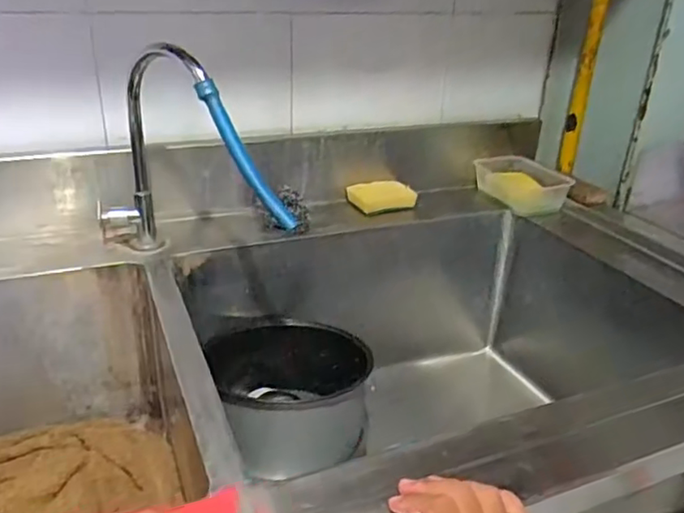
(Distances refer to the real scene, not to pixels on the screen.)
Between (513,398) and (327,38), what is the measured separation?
0.742 m

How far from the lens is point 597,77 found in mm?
1097

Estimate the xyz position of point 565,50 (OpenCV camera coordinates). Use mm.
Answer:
(425, -391, 1147)

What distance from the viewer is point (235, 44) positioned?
3.237ft

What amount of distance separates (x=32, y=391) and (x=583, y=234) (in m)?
0.920

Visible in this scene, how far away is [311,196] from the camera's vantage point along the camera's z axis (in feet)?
3.434

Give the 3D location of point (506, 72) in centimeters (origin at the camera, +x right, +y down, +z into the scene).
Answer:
(36.1, -40.2, 132.1)

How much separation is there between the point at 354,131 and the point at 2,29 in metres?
0.550

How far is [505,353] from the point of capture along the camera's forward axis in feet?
3.838

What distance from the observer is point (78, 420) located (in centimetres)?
90.3

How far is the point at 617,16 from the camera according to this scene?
103.2 centimetres

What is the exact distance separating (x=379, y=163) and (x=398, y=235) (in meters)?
0.201

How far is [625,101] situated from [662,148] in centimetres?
16.3

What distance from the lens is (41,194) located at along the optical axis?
3.025ft

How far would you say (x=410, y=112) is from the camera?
112.5cm

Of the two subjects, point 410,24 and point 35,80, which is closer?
point 35,80

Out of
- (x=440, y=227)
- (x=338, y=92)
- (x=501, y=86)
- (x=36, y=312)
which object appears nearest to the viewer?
(x=36, y=312)

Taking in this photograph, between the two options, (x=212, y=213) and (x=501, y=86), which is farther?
(x=501, y=86)

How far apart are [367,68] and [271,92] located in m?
0.174

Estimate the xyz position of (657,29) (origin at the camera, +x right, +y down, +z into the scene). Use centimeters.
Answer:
(51.1, -36.7, 97.7)

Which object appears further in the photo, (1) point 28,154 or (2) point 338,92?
(2) point 338,92

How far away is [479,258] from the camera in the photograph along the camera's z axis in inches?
45.13

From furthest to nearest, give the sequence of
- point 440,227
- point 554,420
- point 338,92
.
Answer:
1. point 440,227
2. point 338,92
3. point 554,420
